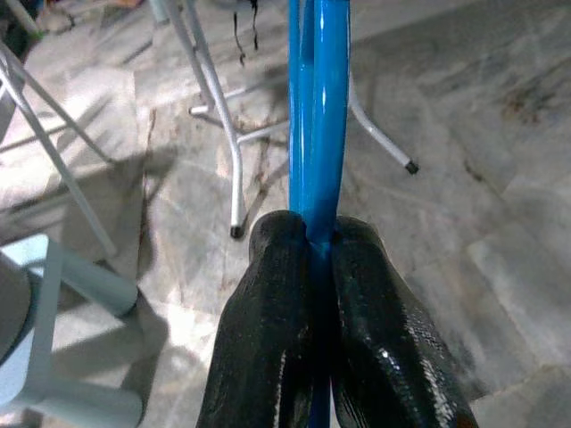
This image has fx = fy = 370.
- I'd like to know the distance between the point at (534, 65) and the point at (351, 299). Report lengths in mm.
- about 1387 mm
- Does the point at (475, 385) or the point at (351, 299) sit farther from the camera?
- the point at (475, 385)
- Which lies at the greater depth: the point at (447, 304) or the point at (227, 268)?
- the point at (227, 268)
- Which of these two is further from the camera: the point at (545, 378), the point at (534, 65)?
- the point at (534, 65)
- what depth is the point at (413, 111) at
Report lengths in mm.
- about 1089 mm
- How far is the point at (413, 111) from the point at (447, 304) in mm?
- about 605 mm
